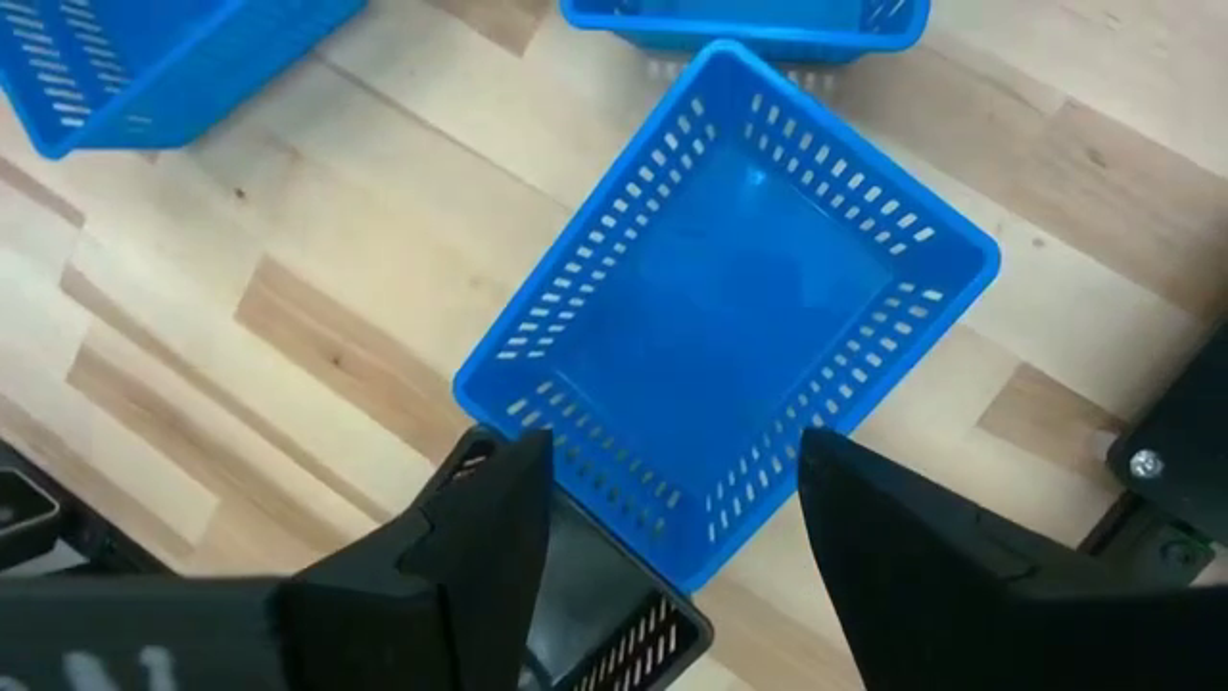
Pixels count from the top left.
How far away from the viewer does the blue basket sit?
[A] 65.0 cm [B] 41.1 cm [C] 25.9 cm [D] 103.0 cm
[C] 25.9 cm
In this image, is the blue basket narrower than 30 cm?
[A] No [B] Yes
[B] Yes
